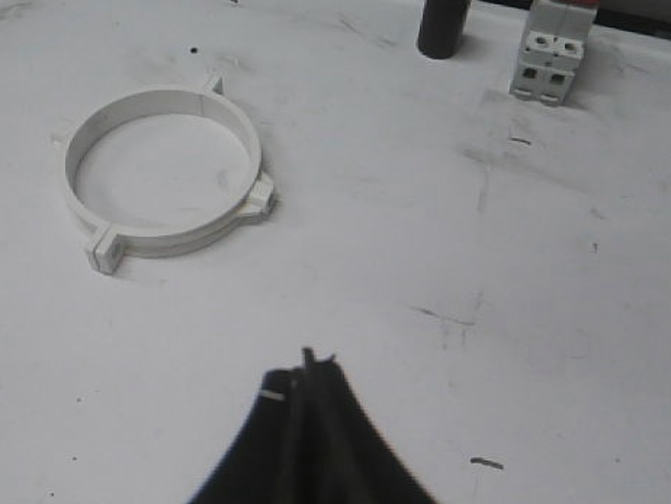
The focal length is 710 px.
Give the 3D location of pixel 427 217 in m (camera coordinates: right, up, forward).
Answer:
(0.055, 0.021, 0.431)

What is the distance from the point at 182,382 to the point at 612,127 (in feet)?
1.055

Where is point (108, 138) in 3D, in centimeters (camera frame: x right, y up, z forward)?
(-14.6, 7.3, 45.2)

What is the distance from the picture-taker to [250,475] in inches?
3.21

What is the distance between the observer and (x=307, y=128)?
1.532 ft

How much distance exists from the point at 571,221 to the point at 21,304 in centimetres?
31.7

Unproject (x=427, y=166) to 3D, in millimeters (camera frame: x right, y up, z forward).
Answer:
(58, 54, 453)

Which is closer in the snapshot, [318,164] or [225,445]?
[225,445]

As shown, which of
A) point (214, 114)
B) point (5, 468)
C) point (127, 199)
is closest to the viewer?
point (5, 468)

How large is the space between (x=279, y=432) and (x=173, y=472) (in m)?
0.269

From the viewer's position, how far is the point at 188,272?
0.400m

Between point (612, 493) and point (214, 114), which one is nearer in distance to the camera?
point (612, 493)

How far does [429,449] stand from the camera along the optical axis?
352mm

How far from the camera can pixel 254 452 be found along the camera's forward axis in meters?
0.086

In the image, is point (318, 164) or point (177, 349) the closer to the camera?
point (177, 349)

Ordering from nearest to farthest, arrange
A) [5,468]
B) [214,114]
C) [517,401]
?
[5,468], [517,401], [214,114]

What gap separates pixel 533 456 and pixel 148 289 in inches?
8.47

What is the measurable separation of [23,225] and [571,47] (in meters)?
0.354

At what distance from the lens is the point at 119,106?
44.8 cm

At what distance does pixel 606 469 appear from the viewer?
0.353 metres

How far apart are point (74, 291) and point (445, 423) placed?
209 millimetres

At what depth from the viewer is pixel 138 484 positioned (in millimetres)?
334

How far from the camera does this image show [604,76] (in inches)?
20.03
